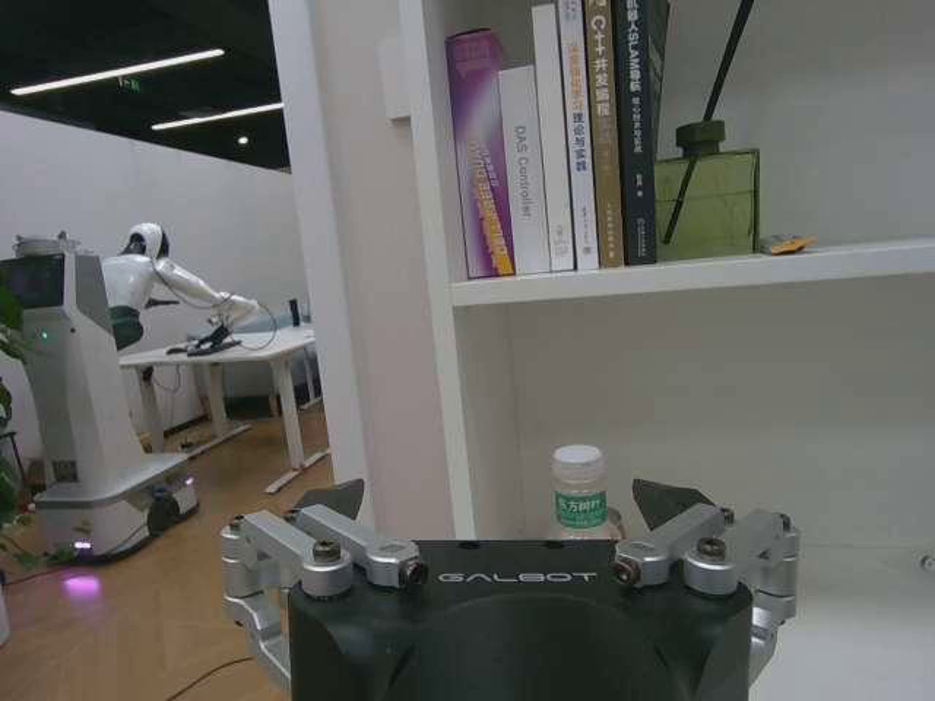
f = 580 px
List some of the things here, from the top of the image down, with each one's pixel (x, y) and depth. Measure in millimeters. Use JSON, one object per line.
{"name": "book", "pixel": [640, 25], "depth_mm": 435}
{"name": "book", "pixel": [475, 57], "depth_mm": 470}
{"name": "book", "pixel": [548, 70], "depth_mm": 454}
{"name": "book", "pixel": [595, 79], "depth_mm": 447}
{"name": "book", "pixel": [517, 89], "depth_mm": 466}
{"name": "book", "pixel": [577, 162], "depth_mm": 463}
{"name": "green glass bottle", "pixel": [720, 215], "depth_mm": 502}
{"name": "small orange object", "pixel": [776, 246], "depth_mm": 436}
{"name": "white robot", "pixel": [130, 278], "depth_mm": 2576}
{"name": "white table", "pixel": [288, 342], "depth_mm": 3265}
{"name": "green plant", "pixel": [12, 346], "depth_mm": 1931}
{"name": "plastic bottle", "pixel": [579, 472], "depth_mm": 444}
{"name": "white robot", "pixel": [104, 497], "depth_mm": 2286}

